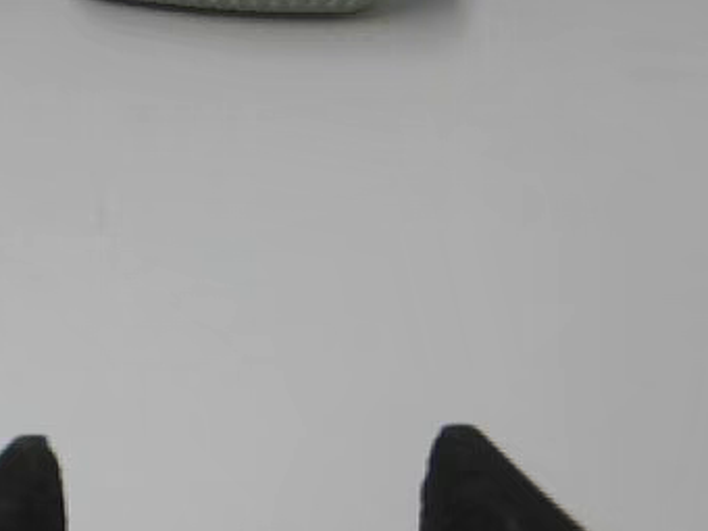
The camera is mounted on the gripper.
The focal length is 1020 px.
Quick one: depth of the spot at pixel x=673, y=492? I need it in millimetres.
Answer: Depth: 373 mm.
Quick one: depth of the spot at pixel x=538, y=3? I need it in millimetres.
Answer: Depth: 541 mm.
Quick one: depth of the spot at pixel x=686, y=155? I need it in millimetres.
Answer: Depth: 483 mm.
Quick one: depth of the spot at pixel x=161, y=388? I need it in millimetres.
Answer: Depth: 372 mm.
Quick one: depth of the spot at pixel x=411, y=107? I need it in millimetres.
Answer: Depth: 483 mm.
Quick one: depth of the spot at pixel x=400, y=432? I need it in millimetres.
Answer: Depth: 374 mm.
